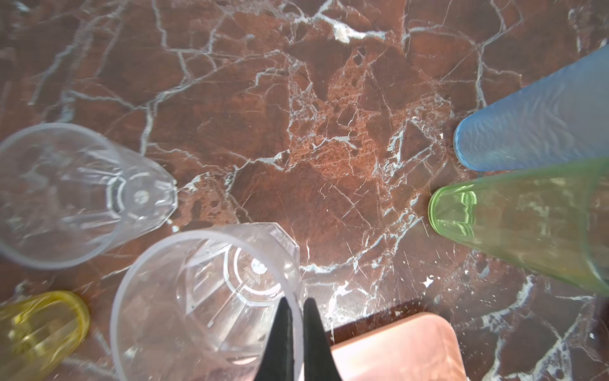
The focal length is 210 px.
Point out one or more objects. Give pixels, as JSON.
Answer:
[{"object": "clear faceted tumbler", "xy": [203, 297]}]

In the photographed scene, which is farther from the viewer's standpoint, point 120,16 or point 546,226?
point 120,16

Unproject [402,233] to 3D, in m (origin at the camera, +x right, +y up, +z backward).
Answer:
(0.117, -0.049, -0.253)

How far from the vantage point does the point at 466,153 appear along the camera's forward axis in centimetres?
25.2

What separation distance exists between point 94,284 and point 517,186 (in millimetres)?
389

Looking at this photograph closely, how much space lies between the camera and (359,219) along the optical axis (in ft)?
0.811

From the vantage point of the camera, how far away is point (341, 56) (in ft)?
0.822

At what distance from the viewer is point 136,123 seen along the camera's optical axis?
22.2 cm

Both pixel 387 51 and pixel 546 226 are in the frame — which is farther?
pixel 387 51

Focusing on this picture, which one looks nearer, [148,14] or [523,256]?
[523,256]

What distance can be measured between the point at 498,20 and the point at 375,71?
185 millimetres

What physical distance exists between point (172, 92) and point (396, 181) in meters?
0.266

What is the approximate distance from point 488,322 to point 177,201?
388mm

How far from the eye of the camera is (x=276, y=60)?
241mm

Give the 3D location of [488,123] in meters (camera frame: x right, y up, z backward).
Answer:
(0.191, 0.064, -0.220)

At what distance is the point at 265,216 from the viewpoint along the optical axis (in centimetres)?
23.5

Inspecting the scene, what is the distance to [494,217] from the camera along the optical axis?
0.588 feet

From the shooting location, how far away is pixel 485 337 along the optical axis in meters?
0.261
